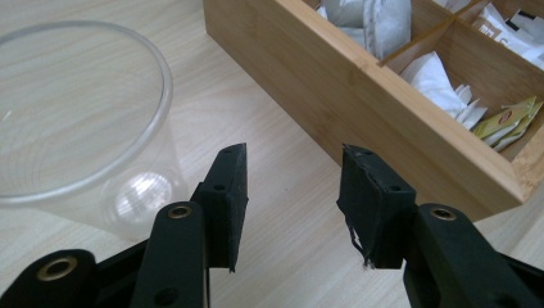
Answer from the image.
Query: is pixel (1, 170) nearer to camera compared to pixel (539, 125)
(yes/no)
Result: Yes
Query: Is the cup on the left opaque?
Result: No, it's transparent.
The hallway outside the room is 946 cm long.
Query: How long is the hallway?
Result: 946 cm.
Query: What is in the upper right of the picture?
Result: It is a wooden box with compartments holding packets.
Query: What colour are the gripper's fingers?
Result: Black.
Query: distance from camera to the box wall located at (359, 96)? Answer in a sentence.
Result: I'd estimate 5.6 inches.
